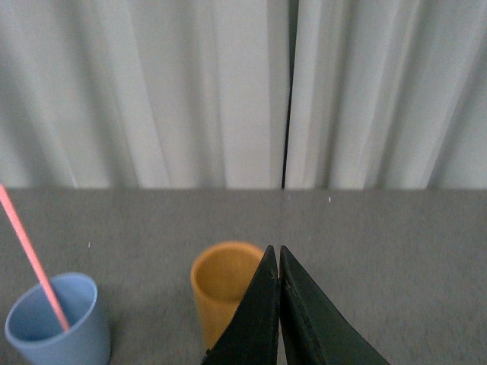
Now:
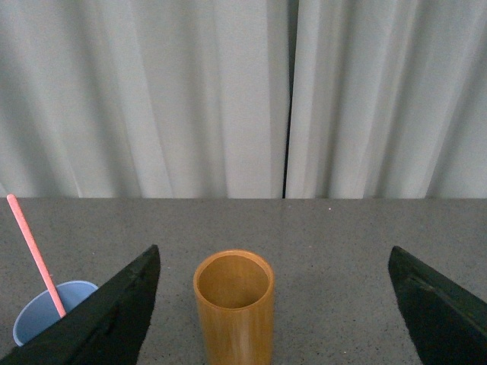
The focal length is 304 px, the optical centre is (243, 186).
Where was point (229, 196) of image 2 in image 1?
[228, 186]
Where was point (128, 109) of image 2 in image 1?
[123, 97]
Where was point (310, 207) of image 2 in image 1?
[310, 198]
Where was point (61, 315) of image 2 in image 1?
[55, 308]
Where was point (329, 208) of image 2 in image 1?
[329, 199]
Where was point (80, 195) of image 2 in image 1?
[75, 186]
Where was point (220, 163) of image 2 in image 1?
[218, 154]
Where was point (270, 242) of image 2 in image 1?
[269, 234]
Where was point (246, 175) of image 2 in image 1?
[244, 165]
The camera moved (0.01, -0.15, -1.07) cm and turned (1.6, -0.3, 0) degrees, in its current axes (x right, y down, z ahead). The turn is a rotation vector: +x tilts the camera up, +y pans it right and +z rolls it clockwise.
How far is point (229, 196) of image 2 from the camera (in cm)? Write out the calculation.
In image 1: (228, 186)
Lens distortion: small
With the camera's turn undone = (228, 186) rotated by (-1.6, 0.3, 0) degrees = (230, 194)
Disparity in y = 194 - 196 = -2 px, too small to triangulate
Depth ~ 68.6 cm
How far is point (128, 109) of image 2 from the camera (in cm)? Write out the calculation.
In image 1: (123, 97)
Lens distortion: small
With the camera's turn undone = (123, 97) rotated by (-1.6, 0.3, 0) degrees = (126, 106)
Disparity in y = 106 - 109 = -3 px, too small to triangulate
Depth ~ 58.0 cm
